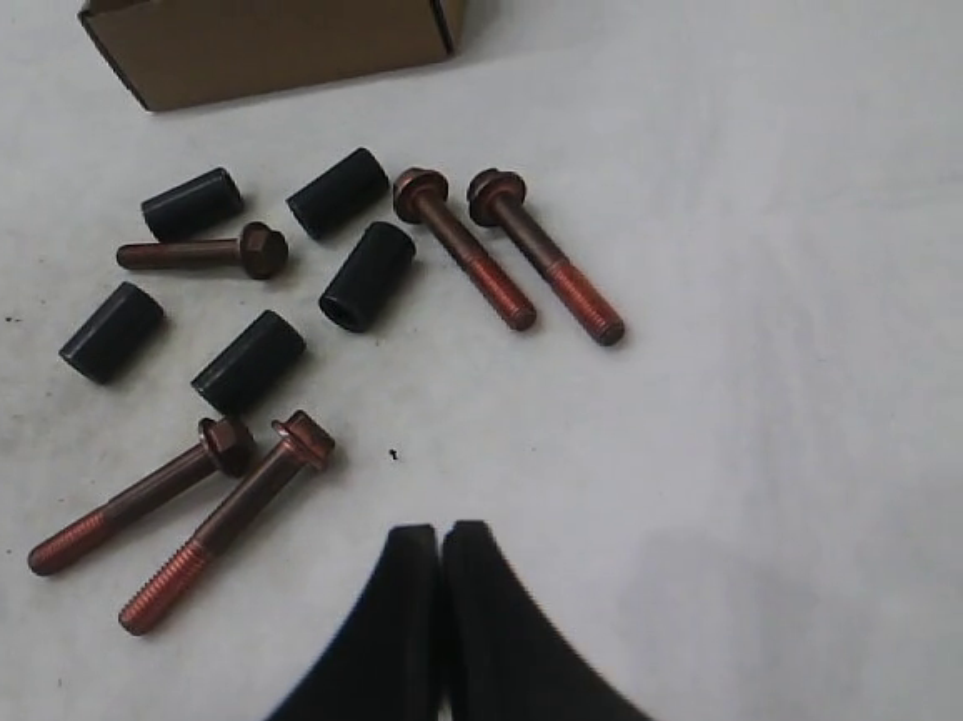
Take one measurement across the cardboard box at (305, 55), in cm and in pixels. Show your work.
Actual span ≈ 14.7 cm
Edge pixels: (104, 55), (447, 55)
Apparent span = 447 − 104 = 343 px
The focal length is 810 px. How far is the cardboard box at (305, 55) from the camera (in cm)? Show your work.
Distance = focal length × actual span / apparent span = 810 × 14.7 / 343 = 34.7 cm
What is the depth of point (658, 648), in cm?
17.6
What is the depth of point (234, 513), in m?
0.23
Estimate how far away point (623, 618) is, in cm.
18.2
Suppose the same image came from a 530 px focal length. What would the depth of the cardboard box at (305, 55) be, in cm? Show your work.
Distance = focal length × actual span / apparent span = 530 × 14.7 / 343 = 22.7 cm
